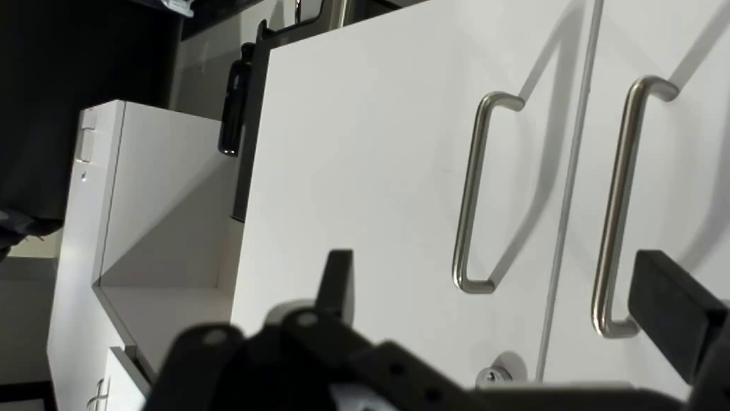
[request] Find a thin silver handle and give the pixel.
[reply] (473, 188)
[request] What's the depth to the thick silver handle located at (619, 203)?
[reply] 207 mm.
[request] At which pixel can you see a flat white door, and how far away, in millimeters?
[reply] (361, 167), 411 mm
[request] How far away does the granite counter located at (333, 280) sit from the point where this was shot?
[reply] Not in view.
